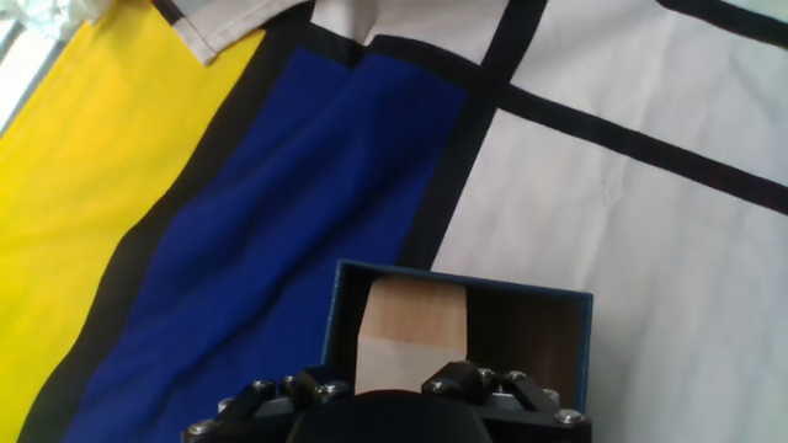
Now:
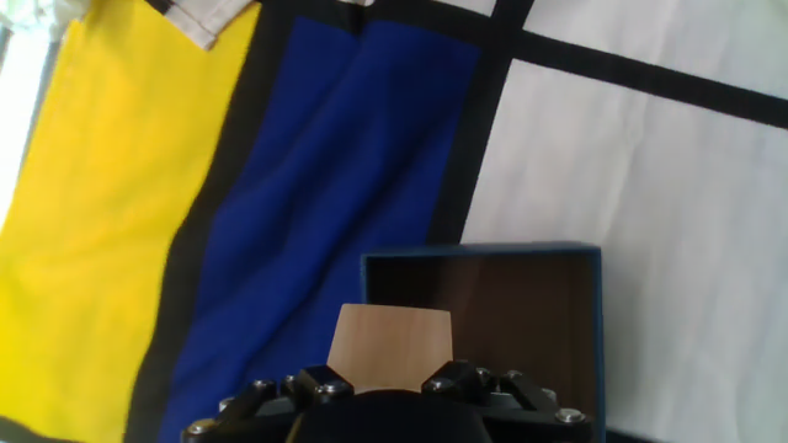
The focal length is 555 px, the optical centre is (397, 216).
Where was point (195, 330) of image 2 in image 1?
[125, 339]
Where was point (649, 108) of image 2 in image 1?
[628, 171]
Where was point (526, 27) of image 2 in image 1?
[513, 82]
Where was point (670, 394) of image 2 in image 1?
out of view
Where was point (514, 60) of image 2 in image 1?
[498, 110]
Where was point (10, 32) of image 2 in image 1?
[22, 27]
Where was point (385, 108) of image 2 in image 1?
[368, 134]
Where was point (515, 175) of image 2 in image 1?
[490, 217]
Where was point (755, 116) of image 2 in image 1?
[734, 190]
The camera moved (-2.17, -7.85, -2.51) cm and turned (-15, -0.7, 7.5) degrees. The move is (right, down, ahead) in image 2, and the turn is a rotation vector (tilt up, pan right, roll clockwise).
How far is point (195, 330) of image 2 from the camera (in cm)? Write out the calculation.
Match in image 1: (125, 339)
Lens distortion: small
Without the rotation = (125, 339) rotated by (15, 0.7, -7.5) degrees = (150, 224)
Shift in y = 224 − 330 = -106 px
Pixels from centre = 224 − 216 = 8 px
Depth = (focal length × move down − pixels from centre × move ahead) ÷ shift = (555 × (-7.85) − 8 × (-2.51)) ÷ (-106) = (-4356.75 − (-20.08)) ÷ (-106) = -4336.67 ÷ (-106) = 40.9 cm
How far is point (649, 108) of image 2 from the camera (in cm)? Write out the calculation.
Match in image 1: (628, 171)
Lens distortion: small
Without the rotation = (628, 171) rotated by (15, 0.7, -7.5) degrees = (633, -16)
Shift in y = -16 − 108 = -124 px
Pixels from centre = -16 − 216 = -232 px
Depth = (focal length × move down − pixels from centre × move ahead) ÷ shift = (555 × (-7.85) − (-232) × (-2.51)) ÷ (-124) = (-4356.75 − 582.32) ÷ (-124) = -4939.07 ÷ (-124) = 39.8 cm
